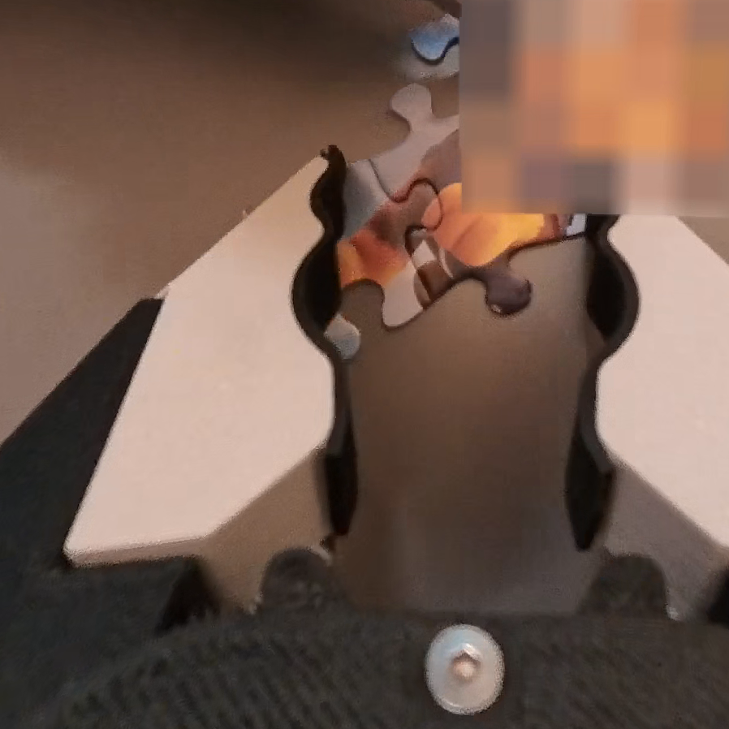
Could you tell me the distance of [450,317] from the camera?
0.500ft

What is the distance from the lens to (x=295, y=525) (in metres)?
0.077

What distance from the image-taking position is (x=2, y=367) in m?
0.176

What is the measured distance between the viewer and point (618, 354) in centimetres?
8.1

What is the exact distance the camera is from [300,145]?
15.8cm

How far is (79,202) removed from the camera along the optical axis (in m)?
0.170

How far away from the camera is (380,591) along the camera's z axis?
0.522 feet

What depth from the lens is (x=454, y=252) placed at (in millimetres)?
151

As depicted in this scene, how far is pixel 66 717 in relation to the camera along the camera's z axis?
58 millimetres
